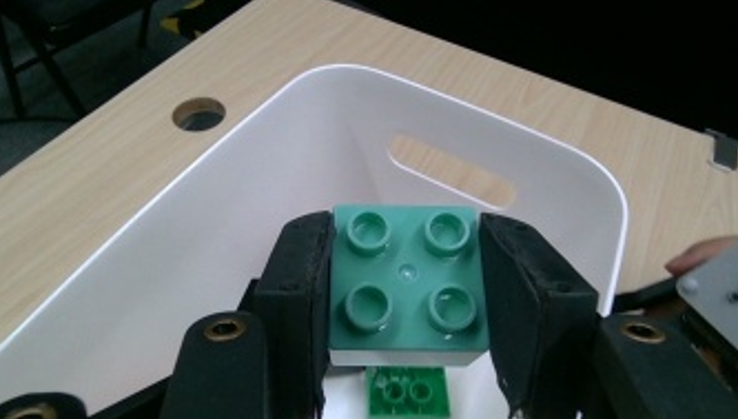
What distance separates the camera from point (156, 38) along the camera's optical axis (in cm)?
159.7

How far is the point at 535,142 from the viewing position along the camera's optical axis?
24.6 cm

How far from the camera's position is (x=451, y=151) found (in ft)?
0.910

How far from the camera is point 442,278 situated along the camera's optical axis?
10.7cm

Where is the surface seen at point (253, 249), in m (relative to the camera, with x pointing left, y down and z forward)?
(0.071, 0.025, 0.294)

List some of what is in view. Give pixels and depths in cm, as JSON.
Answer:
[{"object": "green four-stud block", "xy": [406, 287], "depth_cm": 10.5}]

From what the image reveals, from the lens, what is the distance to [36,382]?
6.90 inches

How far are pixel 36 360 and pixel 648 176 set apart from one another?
475 millimetres

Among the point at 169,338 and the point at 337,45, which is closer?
the point at 169,338

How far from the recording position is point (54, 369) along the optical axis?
0.182 metres

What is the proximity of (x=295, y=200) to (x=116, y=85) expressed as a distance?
137.4 centimetres

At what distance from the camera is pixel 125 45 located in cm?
156.1

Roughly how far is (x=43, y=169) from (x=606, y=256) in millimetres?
426

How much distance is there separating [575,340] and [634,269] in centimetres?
35.5

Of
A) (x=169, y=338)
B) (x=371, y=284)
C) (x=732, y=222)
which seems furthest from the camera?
(x=732, y=222)

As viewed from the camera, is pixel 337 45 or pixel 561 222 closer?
pixel 561 222

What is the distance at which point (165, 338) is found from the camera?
0.244 m

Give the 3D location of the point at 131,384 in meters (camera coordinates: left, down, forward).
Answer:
(0.117, 0.087, 0.232)
